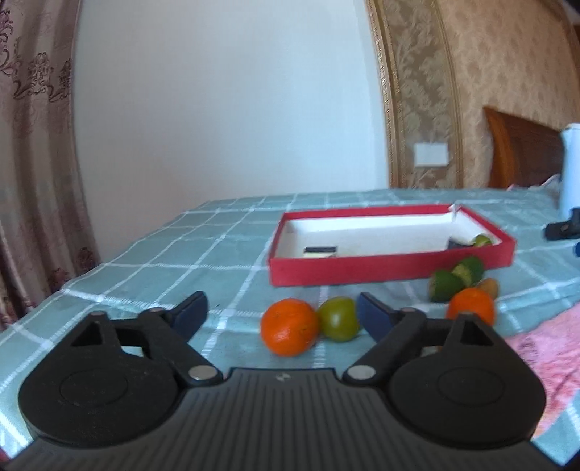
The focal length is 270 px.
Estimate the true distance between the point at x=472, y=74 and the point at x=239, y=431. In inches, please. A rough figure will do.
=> 60 inches
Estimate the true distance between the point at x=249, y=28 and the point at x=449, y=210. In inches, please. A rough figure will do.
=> 37 inches
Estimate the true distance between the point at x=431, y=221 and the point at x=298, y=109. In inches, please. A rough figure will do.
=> 27 inches
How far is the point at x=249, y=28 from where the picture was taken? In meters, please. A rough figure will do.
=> 0.81 meters
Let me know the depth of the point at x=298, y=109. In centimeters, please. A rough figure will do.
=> 93 centimeters
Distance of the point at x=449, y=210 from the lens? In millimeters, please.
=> 418 millimeters
